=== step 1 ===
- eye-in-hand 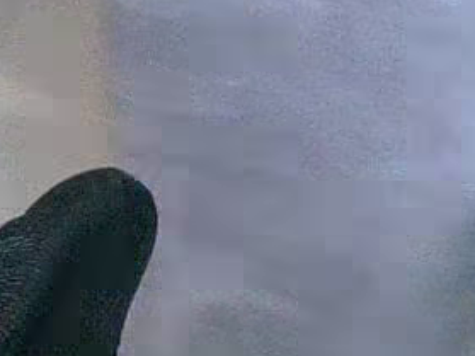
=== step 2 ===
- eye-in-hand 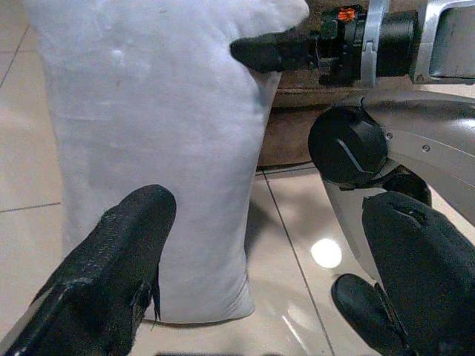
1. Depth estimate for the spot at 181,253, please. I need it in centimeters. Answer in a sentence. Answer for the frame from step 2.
The z-distance from the camera to the spot at 181,253 is 35 cm.
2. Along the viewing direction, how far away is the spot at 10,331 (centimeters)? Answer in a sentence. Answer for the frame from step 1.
The spot at 10,331 appears at a camera distance of 7 cm.
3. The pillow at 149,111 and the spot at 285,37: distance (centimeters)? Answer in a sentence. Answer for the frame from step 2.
The actual distance between the pillow at 149,111 and the spot at 285,37 is close to 14 cm.
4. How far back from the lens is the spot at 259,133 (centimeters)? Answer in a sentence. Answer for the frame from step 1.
The camera sees the spot at 259,133 at a depth of 32 cm.
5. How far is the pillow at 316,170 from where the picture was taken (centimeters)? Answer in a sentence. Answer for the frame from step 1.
As far as I can tell, the pillow at 316,170 is 32 cm from the camera.
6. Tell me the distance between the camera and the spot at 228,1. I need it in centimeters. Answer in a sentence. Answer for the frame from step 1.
From the lens, the spot at 228,1 is about 32 cm away.
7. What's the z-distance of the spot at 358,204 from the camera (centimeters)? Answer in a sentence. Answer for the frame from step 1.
In camera coordinates, the spot at 358,204 has a depth of 32 cm.
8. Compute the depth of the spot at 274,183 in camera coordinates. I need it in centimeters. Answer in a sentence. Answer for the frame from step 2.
The range from the camera to the spot at 274,183 is 71 cm.
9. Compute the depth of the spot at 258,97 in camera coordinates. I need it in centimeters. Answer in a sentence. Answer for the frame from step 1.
The camera is separated from the spot at 258,97 by 32 cm.
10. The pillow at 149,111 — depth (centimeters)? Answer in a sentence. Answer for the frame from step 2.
Relative to the camera, the pillow at 149,111 sits at a depth of 28 cm.
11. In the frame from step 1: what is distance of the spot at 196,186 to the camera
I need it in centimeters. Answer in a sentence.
The z-distance from the camera to the spot at 196,186 is 34 cm.
